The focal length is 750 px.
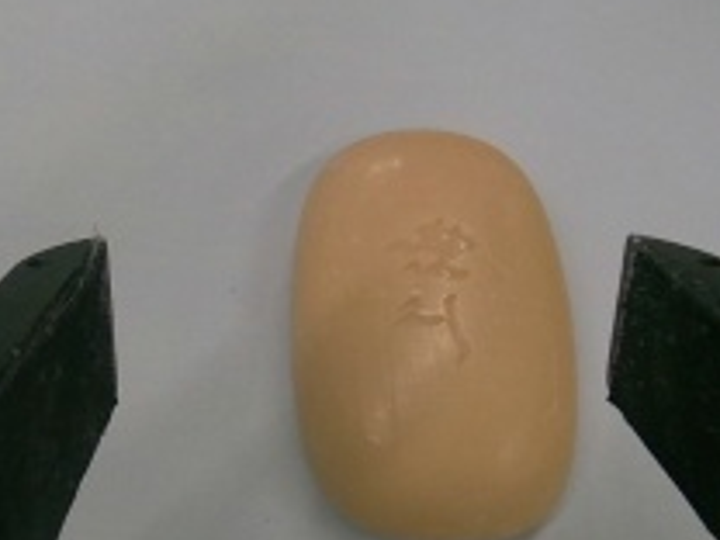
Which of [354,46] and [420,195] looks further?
[354,46]

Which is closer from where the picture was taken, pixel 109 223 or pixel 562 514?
pixel 562 514

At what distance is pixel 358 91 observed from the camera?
0.671 feet

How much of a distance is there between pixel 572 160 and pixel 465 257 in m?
0.06

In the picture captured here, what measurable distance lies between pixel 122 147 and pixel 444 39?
0.312 feet

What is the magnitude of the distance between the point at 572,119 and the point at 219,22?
102 mm

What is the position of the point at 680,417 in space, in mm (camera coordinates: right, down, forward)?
(36, 17, 89)

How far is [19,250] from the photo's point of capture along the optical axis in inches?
6.99

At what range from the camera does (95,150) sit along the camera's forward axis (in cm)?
19.2

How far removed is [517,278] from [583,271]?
0.04 metres

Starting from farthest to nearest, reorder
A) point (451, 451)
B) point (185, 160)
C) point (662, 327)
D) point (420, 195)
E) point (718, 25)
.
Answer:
point (718, 25) → point (185, 160) → point (420, 195) → point (451, 451) → point (662, 327)

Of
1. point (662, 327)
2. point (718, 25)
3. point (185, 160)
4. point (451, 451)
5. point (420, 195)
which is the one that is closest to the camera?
point (662, 327)

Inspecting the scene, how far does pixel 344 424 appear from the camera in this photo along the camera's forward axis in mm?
145

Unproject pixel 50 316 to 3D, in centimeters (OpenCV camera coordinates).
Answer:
(-3.3, 0.5, 7.7)

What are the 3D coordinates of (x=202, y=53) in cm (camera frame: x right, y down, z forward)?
(-4.5, -6.1, 20.8)

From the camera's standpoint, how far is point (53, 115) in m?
0.20

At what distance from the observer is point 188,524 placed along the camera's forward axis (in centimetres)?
15.3

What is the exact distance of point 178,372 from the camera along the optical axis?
16.7 cm

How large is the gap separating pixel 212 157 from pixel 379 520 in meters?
0.10

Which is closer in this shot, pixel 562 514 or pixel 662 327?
pixel 662 327

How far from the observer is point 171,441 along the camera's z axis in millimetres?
160

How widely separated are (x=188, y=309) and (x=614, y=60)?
0.443ft

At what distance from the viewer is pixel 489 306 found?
15.2 centimetres
